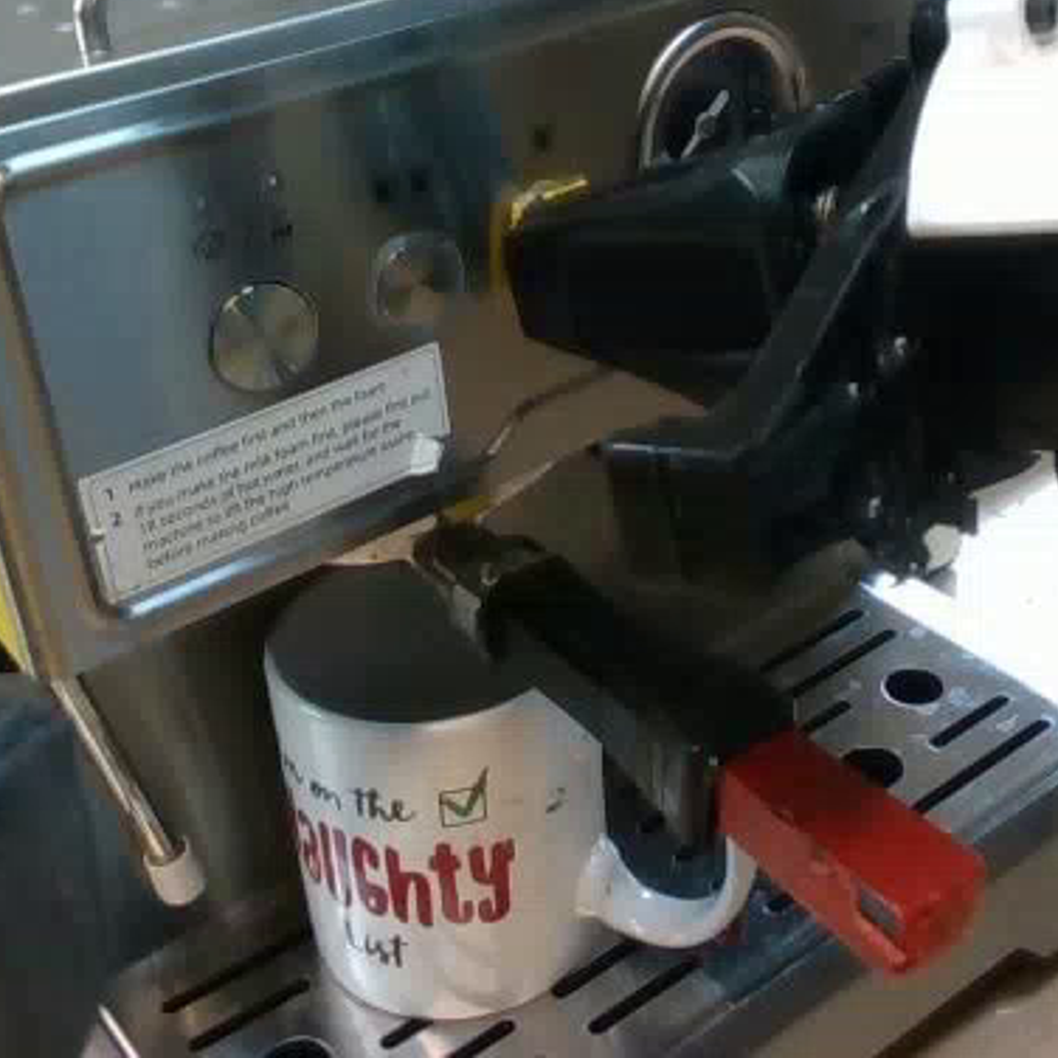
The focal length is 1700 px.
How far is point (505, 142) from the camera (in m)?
0.304
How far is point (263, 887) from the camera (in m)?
0.471
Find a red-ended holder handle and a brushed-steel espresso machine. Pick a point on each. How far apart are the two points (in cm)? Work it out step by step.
Red-ended holder handle: pixel (876, 873), depth ≈ 28.0 cm
Brushed-steel espresso machine: pixel (119, 116), depth ≈ 25.7 cm
Gap across the image ≈ 16.8 cm
Depth gap = 28.0 - 25.7 = 2.3 cm
Total distance = √(gap across the image² + depth gap²) = √(16.8² + 2.3²) = 17.0 cm
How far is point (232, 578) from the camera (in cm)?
29.8
